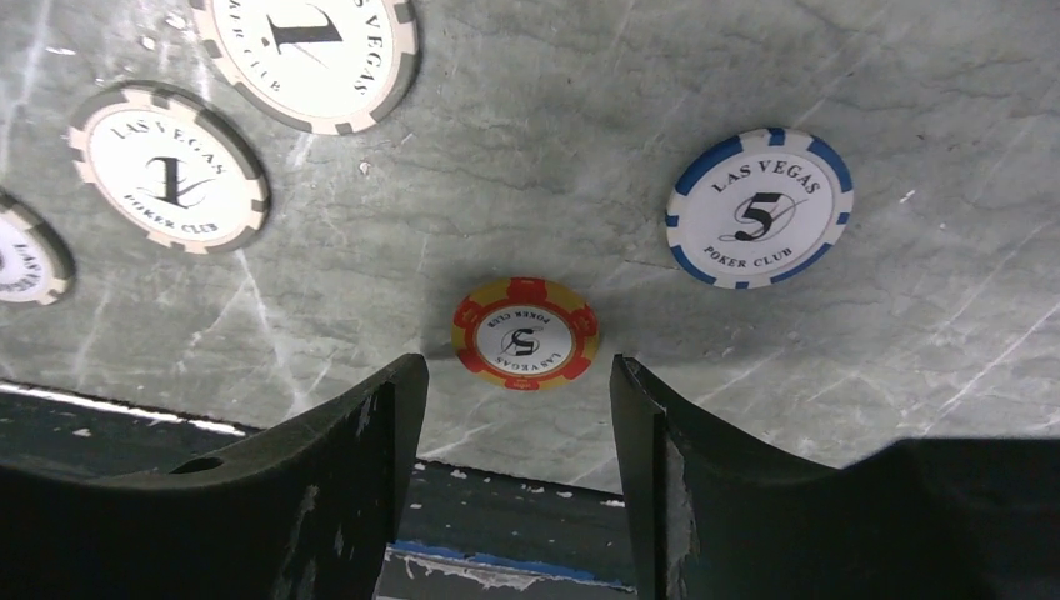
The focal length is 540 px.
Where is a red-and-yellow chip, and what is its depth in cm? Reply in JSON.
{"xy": [524, 321], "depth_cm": 14.4}
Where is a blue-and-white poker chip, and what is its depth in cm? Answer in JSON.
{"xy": [760, 206], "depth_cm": 11.8}
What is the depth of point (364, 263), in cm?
13.6
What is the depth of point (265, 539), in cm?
6.2
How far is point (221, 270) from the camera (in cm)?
13.9
